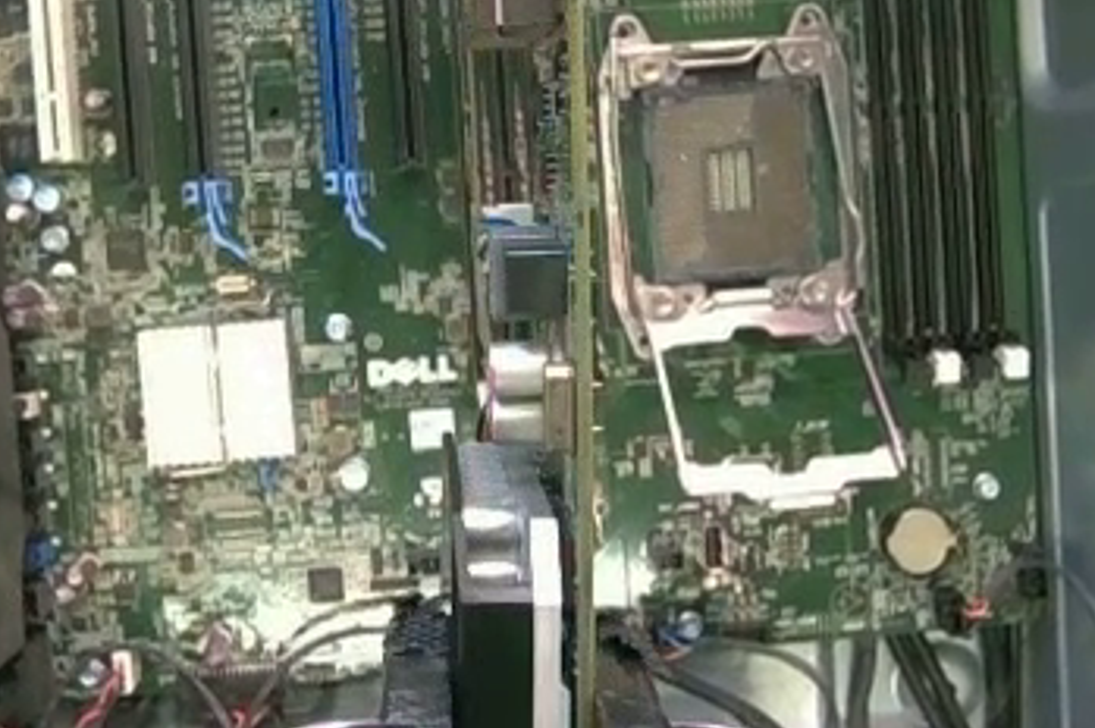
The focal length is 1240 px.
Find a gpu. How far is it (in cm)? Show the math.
Pixel: (516, 594)
Edge pixels: (450, 716), (566, 714)
Size in the image = sqrt((566 - 450)^2 + (716 - 714)^2) = 116 px
Physical size: about 1.2 cm
Distance from the camera = focal length * physical size / size in the image = 1240 * 1.2 / 116 = 12.8 cm
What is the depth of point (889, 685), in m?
0.399
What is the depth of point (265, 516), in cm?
37.4
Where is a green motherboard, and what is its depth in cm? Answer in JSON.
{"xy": [240, 265], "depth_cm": 37.1}
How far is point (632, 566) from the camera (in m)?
0.377
